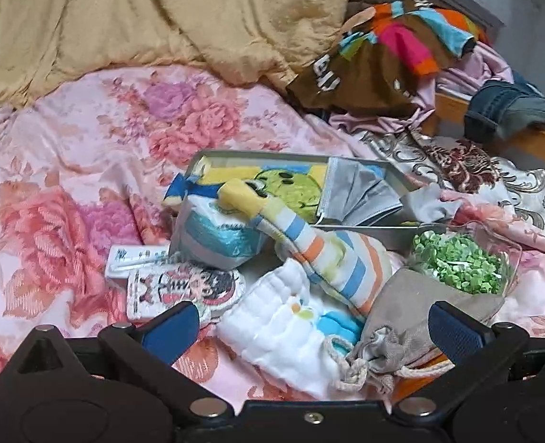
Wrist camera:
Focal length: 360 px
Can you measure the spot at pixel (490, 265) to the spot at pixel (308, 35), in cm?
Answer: A straight line from the spot at pixel (490, 265) to the spot at pixel (308, 35) would be 79.7 cm long.
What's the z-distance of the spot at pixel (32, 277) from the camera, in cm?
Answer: The spot at pixel (32, 277) appears at a camera distance of 22.4 cm.
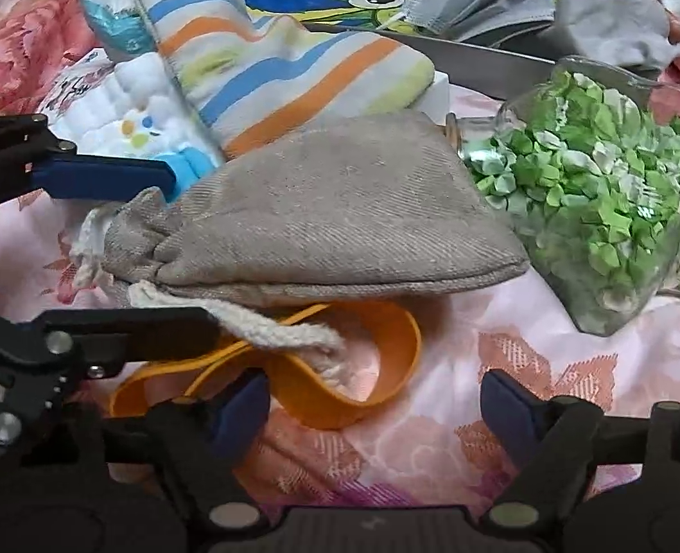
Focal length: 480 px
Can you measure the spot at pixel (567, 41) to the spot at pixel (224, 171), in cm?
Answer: A straight line from the spot at pixel (567, 41) to the spot at pixel (224, 171) would be 20.5 cm long.
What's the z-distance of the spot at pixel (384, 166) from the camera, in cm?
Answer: The spot at pixel (384, 166) appears at a camera distance of 16.8 cm.
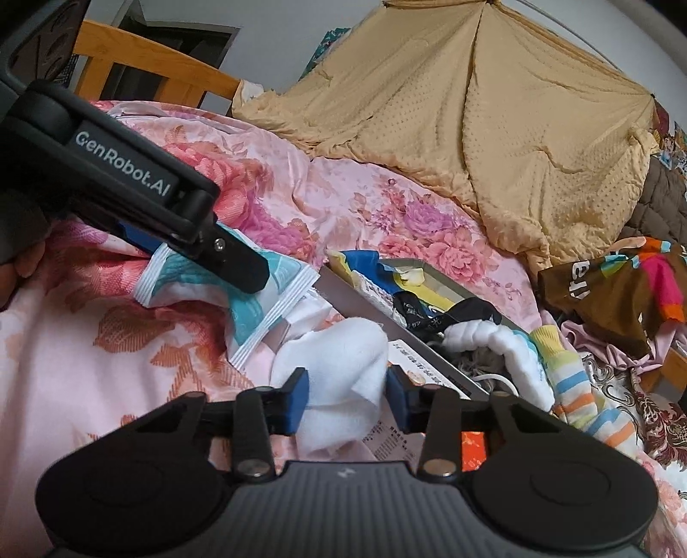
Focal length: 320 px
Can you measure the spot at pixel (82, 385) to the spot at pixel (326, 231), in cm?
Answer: A straight line from the spot at pixel (82, 385) to the spot at pixel (326, 231) would be 32.6 cm long.
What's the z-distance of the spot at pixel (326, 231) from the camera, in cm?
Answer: The spot at pixel (326, 231) appears at a camera distance of 38.6 cm.
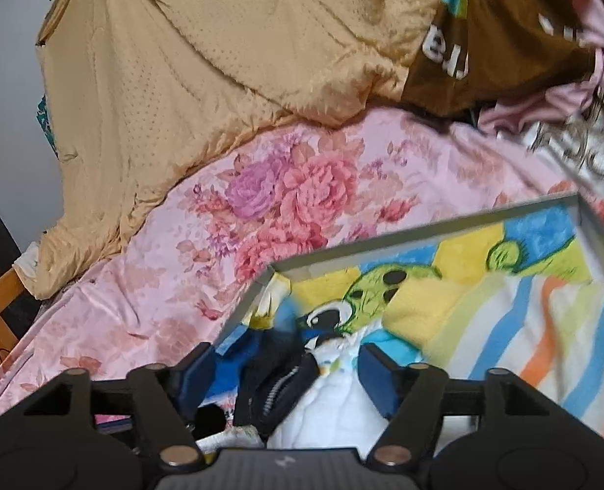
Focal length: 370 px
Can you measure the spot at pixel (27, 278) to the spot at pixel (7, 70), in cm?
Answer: A straight line from the spot at pixel (27, 278) to the spot at pixel (7, 70) would be 102.3 cm long.
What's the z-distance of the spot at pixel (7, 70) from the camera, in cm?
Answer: The spot at pixel (7, 70) appears at a camera distance of 96.4 cm.
